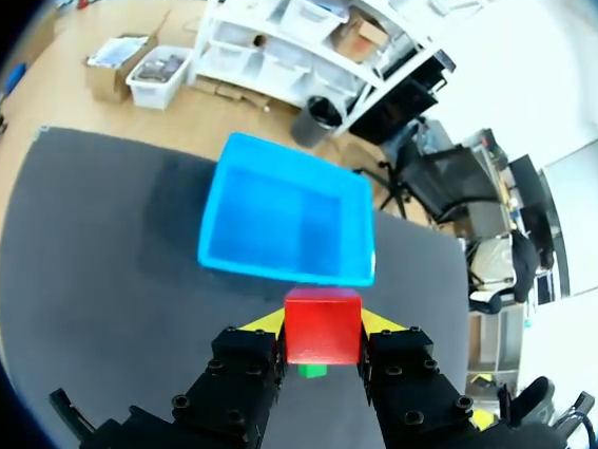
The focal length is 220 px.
[request] Could you estimate how much farther the blue box at x=284, y=226 is from the camera than the red cube at x=323, y=325? Round it.
[reply] 0.23 m.
[request] More than 0.6 m between the camera and the green cube at x=311, y=369? Answer yes or no.
[reply] no
[request] Could you check if pixel x=264, y=60 is closer to the camera than 0.6 m? Answer yes or no.
[reply] no
